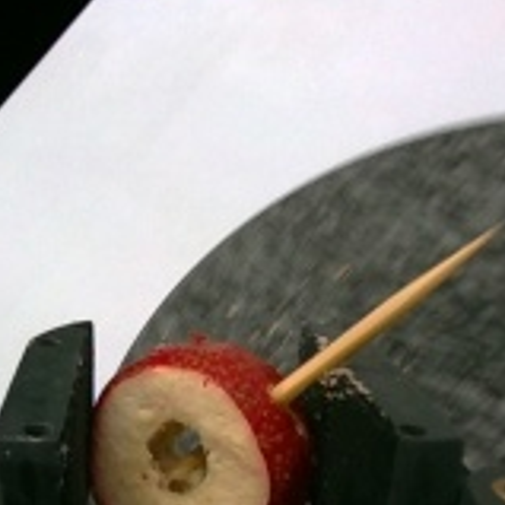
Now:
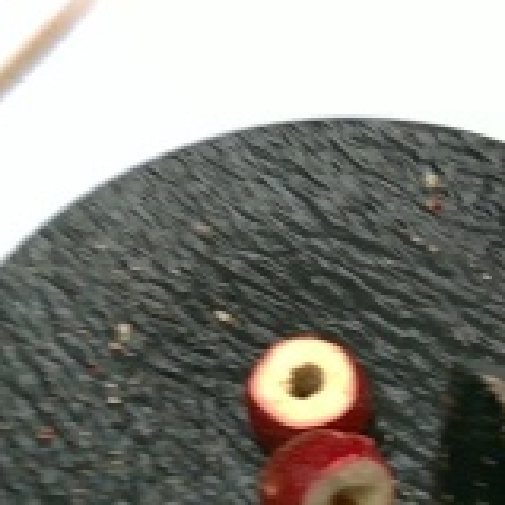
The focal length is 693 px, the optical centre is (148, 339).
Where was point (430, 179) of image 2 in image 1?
out of view
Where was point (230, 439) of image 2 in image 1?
out of view
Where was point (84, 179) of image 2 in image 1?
[188, 242]
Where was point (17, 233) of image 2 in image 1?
[131, 311]
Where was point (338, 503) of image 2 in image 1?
out of view
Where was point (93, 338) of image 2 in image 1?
hidden
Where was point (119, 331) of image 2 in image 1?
hidden
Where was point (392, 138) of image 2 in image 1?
out of view
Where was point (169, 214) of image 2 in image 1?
[296, 268]
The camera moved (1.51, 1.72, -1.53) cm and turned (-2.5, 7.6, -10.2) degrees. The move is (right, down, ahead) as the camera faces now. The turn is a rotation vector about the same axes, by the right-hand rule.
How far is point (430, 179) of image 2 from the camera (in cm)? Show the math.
Same point in image 1: out of view, so can't triangulate
Depth by eye: about 20.9 cm
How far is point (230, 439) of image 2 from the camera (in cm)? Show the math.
Same point in image 1: out of view, so can't triangulate
Depth by eye: about 19.0 cm
